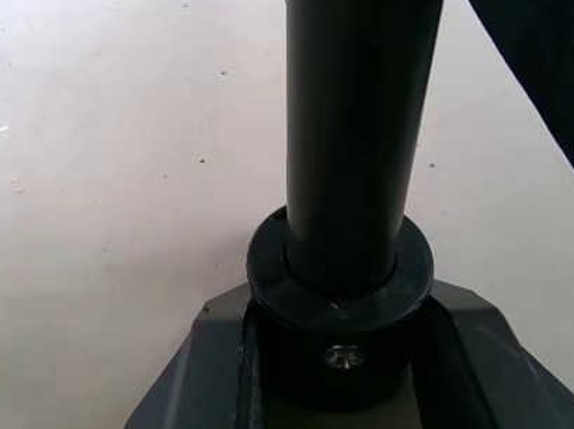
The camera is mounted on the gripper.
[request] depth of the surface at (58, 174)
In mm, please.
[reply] 132 millimeters
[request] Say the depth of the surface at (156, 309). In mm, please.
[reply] 105 millimeters
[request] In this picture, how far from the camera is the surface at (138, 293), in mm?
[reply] 107 millimeters
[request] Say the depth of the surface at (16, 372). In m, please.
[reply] 0.095 meters
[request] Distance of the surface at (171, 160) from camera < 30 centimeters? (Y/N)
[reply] Y
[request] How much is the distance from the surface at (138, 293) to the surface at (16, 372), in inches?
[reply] 1.0 inches
